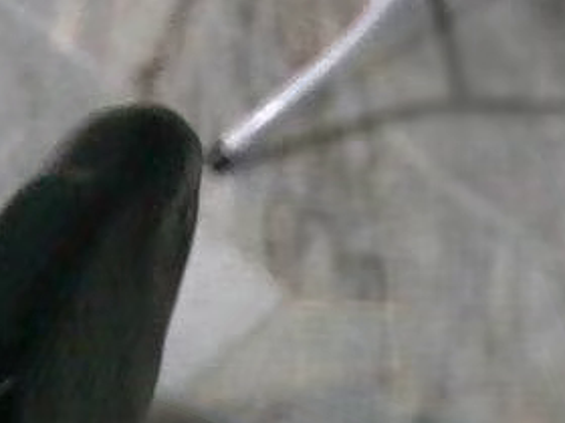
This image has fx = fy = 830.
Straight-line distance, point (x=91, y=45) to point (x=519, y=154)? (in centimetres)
51 centimeters.
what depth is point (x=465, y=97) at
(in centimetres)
93 centimeters.
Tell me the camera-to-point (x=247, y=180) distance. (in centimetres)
90 centimeters.
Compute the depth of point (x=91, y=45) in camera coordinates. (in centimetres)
100 centimeters.
